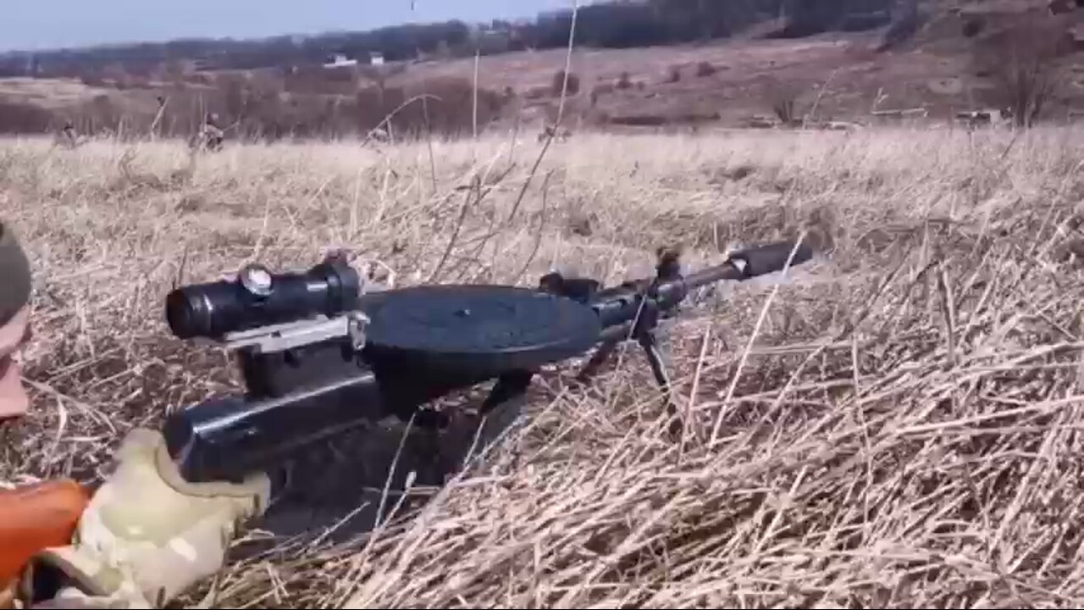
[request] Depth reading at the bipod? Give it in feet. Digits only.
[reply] 7.9
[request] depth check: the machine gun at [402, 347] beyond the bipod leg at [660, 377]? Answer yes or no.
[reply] no
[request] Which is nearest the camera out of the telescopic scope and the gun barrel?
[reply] telescopic scope
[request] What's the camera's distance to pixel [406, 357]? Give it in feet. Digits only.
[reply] 6.8
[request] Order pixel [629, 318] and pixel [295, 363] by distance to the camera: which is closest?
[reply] pixel [295, 363]
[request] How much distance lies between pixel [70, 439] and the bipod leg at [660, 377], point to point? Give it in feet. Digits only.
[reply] 2.5
